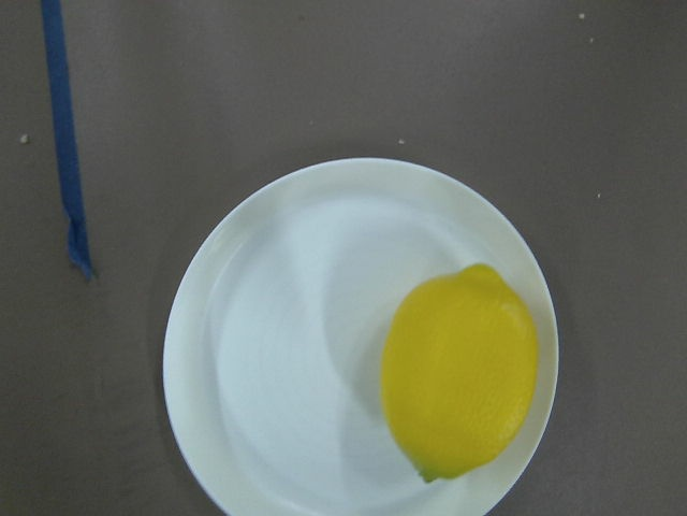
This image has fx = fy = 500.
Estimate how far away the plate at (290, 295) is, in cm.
23.4
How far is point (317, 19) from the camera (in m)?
0.25
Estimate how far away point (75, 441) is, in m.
0.24
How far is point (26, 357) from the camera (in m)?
0.24
